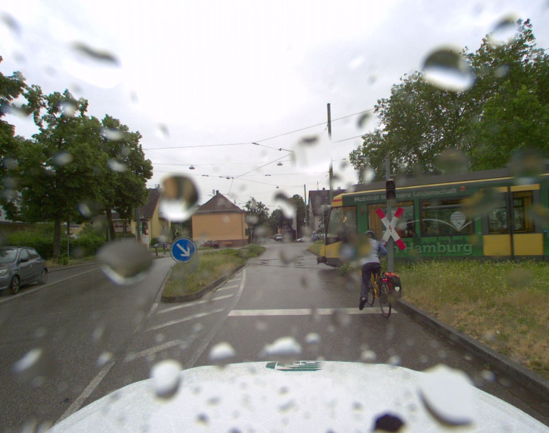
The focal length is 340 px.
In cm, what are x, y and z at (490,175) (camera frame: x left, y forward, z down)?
(-689, 1052, -127)

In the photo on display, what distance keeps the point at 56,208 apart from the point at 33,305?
609 inches

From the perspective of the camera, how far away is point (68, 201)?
22.2 m

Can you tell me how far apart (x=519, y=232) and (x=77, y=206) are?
24076mm

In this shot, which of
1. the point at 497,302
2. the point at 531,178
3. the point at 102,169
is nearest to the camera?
the point at 497,302

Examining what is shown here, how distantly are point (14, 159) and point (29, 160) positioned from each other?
260 cm

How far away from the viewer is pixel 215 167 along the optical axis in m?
8.98

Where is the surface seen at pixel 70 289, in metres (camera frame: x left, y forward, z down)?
(6.92, 11.76, 2.50)

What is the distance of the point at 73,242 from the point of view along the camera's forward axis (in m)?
32.3

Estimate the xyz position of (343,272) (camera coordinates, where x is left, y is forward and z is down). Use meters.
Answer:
(-2.49, 11.88, 1.98)

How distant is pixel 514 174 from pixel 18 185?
27106mm

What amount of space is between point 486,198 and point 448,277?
24.4 feet

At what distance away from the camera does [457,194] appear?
10766mm

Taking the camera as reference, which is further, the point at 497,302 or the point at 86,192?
the point at 86,192

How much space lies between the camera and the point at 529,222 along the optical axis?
32.0ft

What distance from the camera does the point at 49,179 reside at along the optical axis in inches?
869

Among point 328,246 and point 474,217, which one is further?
point 328,246

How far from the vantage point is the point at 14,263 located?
11291 millimetres

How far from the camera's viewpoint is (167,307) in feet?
27.9

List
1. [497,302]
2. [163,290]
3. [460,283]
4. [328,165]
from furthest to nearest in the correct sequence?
[328,165], [163,290], [460,283], [497,302]

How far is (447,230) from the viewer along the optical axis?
1088 centimetres

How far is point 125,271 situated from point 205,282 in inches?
94.8
